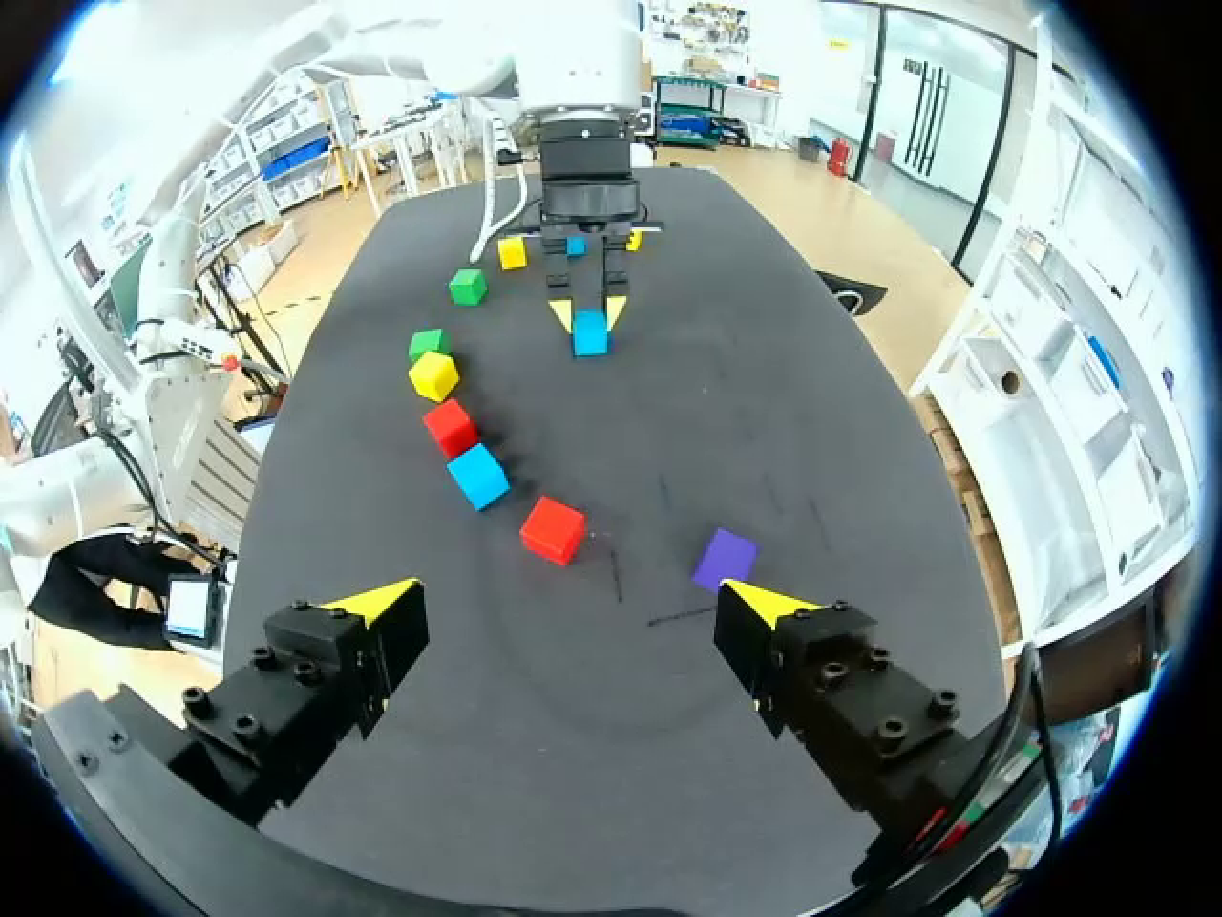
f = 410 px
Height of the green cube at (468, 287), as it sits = 2.9 cm
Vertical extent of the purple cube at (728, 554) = 3.1 cm
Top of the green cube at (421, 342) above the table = 2.9 cm
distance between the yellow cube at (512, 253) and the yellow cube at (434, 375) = 21.9 cm
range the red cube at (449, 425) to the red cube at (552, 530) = 11.7 cm
